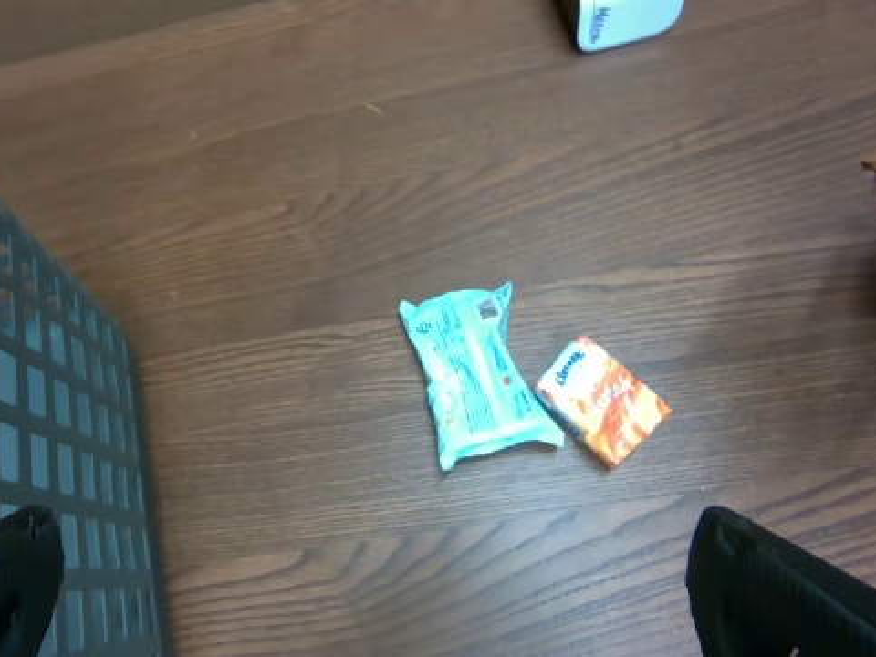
How long is a straight line from the fingertips to the teal packet at (491, 417)? [centimetres]
30.9cm
